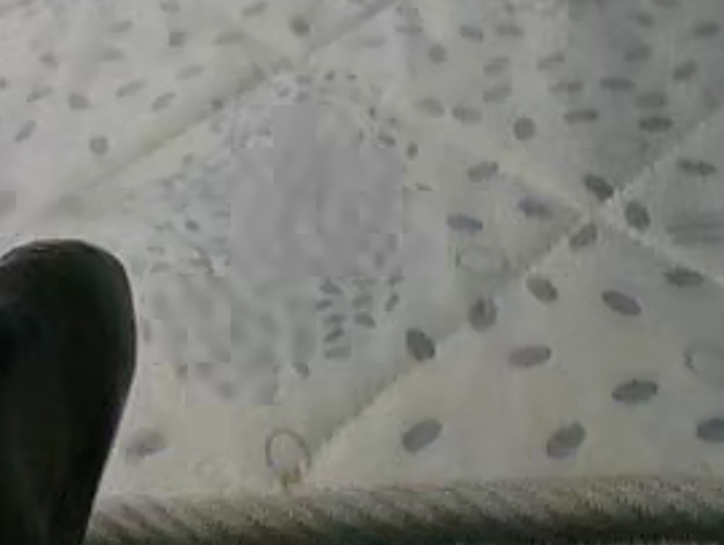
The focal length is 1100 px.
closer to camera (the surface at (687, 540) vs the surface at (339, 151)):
the surface at (687, 540)
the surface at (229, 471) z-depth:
8.3 inches
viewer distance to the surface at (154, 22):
13.0 inches
